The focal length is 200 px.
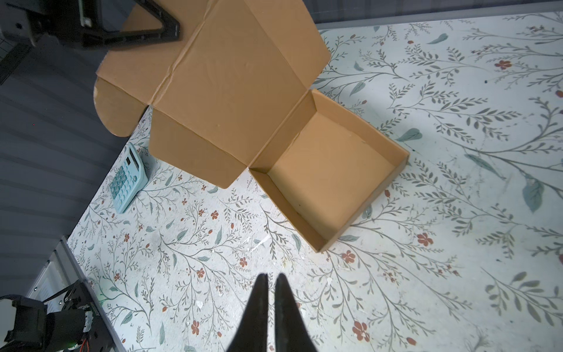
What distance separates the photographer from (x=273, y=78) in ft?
0.815

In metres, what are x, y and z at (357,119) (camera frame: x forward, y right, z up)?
(0.254, 0.109, 0.065)

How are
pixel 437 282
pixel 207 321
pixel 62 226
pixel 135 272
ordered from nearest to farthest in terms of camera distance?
pixel 437 282, pixel 207 321, pixel 135 272, pixel 62 226

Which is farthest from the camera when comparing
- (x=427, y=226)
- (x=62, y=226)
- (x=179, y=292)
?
(x=62, y=226)

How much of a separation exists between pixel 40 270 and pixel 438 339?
0.935 m

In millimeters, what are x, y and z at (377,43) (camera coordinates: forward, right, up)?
(362, 194, 223)

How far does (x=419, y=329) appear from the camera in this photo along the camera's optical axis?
0.212 m

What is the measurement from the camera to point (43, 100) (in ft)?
1.617

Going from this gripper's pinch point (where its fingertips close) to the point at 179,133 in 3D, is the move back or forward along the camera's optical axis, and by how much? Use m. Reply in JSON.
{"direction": "forward", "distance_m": 0.138}

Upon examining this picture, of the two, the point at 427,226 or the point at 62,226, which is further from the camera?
the point at 62,226

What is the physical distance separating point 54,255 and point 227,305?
24.75 inches

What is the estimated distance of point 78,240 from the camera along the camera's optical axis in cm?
54.9

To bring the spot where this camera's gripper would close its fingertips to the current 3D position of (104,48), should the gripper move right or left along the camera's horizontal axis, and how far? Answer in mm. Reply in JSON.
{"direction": "left", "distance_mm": 136}

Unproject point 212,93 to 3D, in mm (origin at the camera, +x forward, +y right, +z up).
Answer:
(226, -69, 85)

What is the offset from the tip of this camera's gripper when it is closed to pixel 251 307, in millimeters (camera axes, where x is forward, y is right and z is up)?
(-25, -8, 6)

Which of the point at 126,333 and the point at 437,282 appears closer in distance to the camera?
the point at 437,282

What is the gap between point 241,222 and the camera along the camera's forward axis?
0.352 metres

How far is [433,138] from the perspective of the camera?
0.270 metres

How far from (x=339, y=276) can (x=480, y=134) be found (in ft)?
0.810

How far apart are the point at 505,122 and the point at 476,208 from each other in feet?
0.364

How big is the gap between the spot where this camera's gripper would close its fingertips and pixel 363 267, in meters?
0.205

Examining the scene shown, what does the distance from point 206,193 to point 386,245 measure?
1.074ft

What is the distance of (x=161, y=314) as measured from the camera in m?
0.354

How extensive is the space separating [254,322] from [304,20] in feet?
0.887

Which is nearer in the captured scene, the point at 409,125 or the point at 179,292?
the point at 409,125

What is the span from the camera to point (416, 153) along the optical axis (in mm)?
273

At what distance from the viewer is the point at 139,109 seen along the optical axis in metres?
0.203
